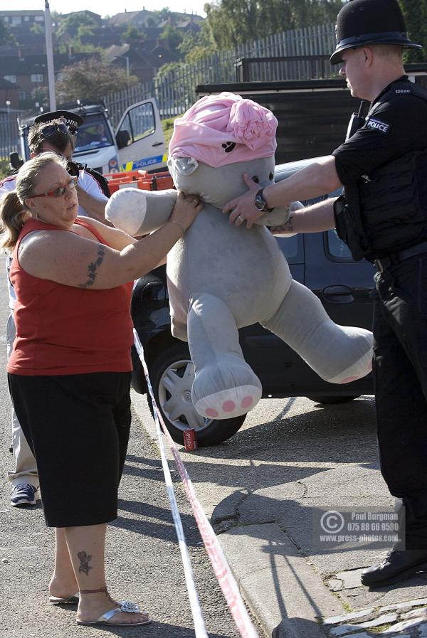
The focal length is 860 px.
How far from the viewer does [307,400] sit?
7.40m

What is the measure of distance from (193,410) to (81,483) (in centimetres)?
259

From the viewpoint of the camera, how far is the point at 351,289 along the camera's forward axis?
19.5ft

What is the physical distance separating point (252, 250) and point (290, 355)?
248 centimetres

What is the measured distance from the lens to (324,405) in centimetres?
709

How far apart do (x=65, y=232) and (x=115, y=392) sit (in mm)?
713

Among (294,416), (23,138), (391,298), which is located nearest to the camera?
(391,298)

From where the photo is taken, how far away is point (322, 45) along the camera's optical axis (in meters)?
23.3

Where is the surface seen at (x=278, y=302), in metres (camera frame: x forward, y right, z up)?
(3.74, 0.28, 0.07)

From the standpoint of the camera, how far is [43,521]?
16.4 ft

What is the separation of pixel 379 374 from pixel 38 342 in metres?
1.41

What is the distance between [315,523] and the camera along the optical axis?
4387 mm

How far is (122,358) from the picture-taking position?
3682 millimetres

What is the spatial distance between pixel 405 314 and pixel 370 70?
955mm

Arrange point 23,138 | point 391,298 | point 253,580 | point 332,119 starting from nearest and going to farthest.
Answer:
point 391,298
point 253,580
point 332,119
point 23,138

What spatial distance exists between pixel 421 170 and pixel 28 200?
1595 mm

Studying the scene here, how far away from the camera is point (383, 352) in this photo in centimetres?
352

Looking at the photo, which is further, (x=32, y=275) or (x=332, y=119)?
(x=332, y=119)

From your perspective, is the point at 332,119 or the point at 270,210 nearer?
the point at 270,210

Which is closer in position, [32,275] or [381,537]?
[32,275]

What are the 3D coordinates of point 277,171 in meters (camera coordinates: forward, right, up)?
(5.93, 0.44, 1.01)

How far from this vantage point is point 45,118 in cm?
571

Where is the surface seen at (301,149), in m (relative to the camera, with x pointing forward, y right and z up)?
(14.17, 1.44, 2.78)
